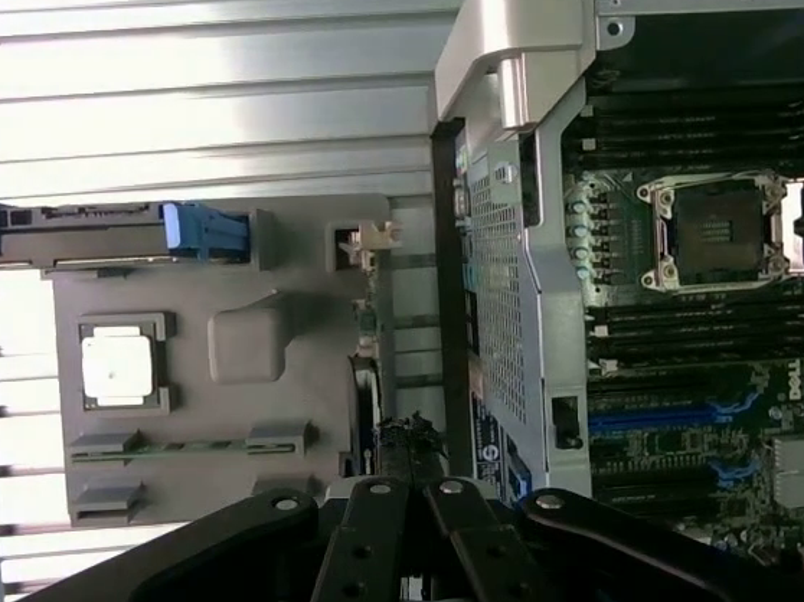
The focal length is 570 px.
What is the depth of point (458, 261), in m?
0.357
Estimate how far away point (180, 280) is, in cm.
36.4
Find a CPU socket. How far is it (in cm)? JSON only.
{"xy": [716, 222], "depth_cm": 35.8}
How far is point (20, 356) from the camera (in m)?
0.369
